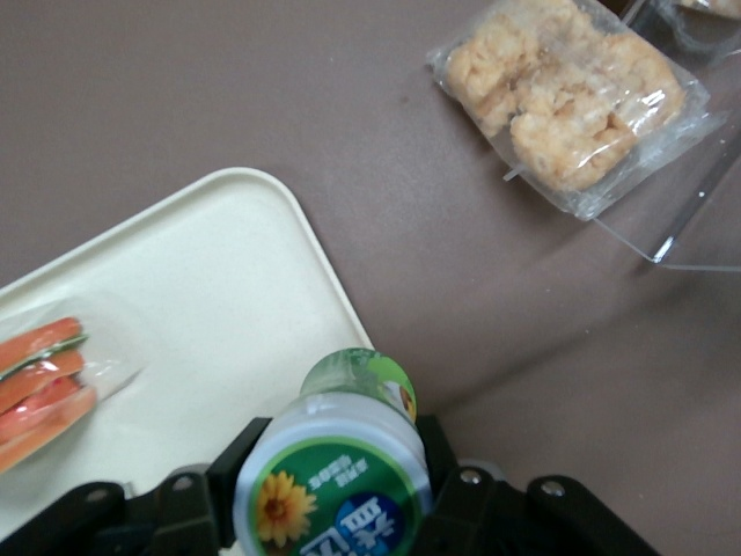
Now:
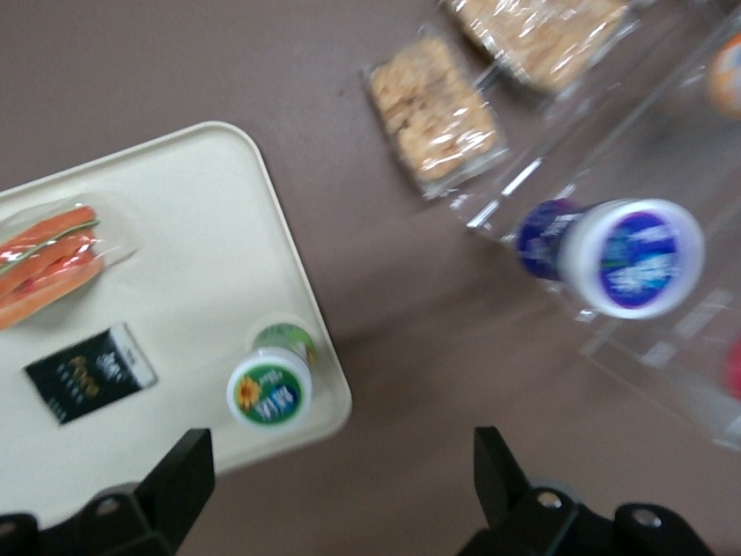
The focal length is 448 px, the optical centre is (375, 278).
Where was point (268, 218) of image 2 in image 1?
[320, 296]
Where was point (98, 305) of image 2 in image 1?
[93, 459]
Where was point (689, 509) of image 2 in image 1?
out of view
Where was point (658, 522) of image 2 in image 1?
on the gripper
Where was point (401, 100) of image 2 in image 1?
[502, 79]
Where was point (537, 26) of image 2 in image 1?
out of view
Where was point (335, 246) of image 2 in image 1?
[426, 324]
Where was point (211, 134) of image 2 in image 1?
[227, 189]
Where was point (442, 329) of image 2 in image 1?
[620, 435]
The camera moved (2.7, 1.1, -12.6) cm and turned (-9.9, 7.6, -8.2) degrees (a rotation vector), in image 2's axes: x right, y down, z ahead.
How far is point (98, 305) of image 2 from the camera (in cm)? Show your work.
Same point in image 1: (93, 459)
Lens distortion: small
Without the rotation = (93, 459) rotated by (9.9, -7.6, 8.2) degrees = (-1, 340)
Disparity in x = -1 − 98 = -99 px
Pixels from centre = -1 − 375 = -376 px
Depth = (focal length × move right − pixels from centre × move ahead) / disparity = (448 × 2.7 − (-376) × (-12.6)) / (-99) = (1209.6 − 4737.6) / (-99) = -3528 / (-99) = 35.6 cm
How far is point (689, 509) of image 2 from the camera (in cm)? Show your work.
Same point in image 1: out of view, so can't triangulate
Depth ≈ 42.9 cm
